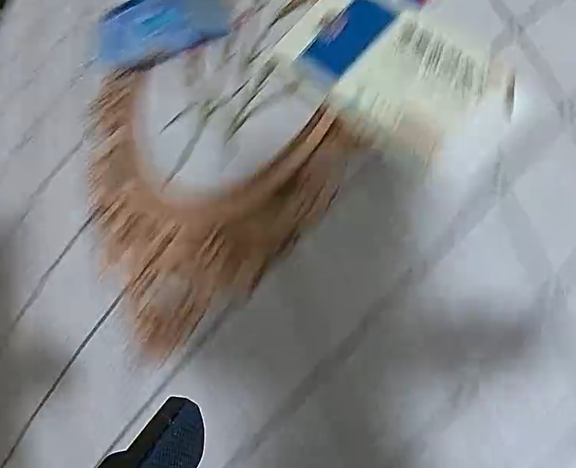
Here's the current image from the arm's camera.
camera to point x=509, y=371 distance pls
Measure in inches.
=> 7.8 in
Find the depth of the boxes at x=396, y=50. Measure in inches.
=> 10.1 in
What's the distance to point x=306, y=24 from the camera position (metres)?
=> 0.279 m
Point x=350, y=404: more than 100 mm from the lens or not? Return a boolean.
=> true
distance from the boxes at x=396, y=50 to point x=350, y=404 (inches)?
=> 7.6 in
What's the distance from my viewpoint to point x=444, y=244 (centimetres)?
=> 22.1 cm
